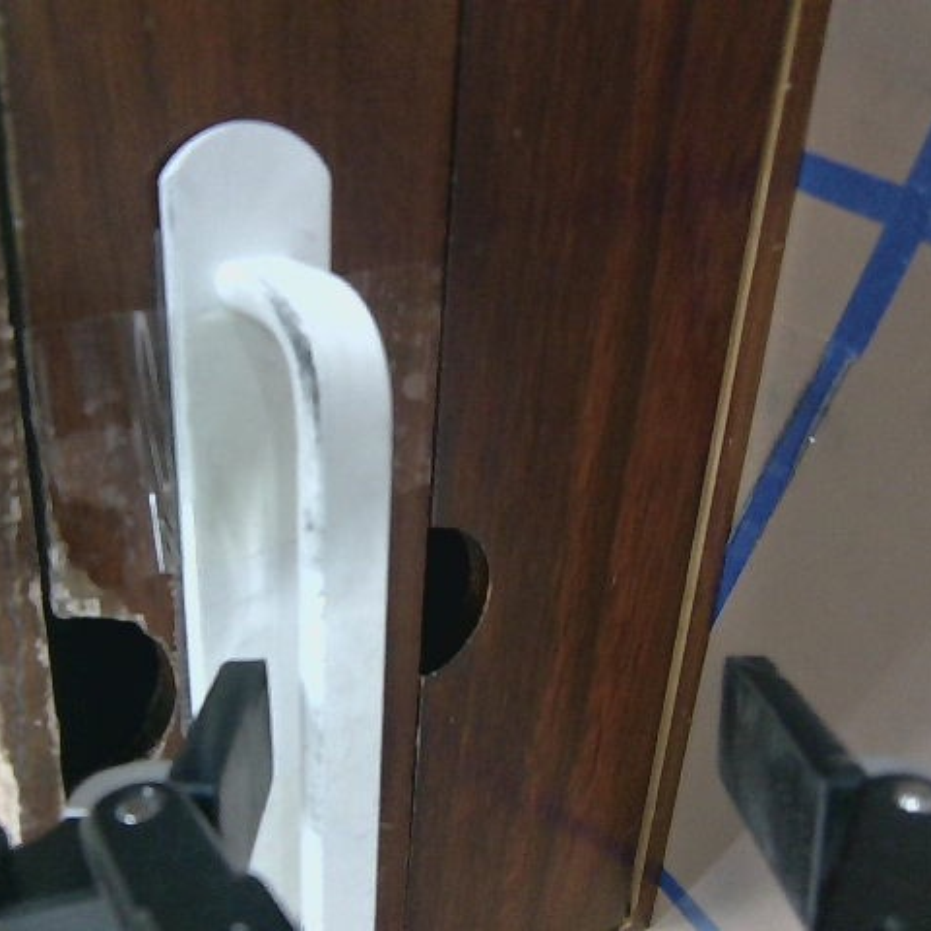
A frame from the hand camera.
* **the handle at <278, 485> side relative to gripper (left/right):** left
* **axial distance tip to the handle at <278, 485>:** 0.8 cm
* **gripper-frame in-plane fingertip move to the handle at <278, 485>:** left 3.8 cm and up 3.3 cm
